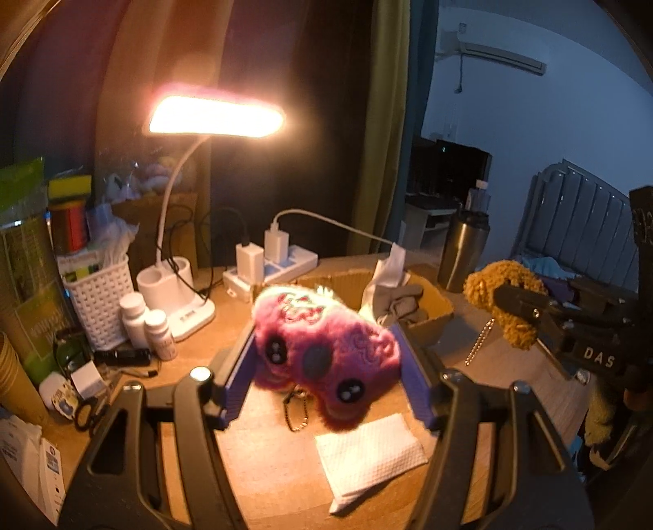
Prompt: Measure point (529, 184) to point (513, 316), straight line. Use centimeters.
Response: 212.6

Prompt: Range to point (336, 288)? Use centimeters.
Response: 37.1

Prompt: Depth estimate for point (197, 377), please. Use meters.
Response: 0.071

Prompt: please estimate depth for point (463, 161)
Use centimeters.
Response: 151.9

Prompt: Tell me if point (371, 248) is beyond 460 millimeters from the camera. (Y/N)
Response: Y

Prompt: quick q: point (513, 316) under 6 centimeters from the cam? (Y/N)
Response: N

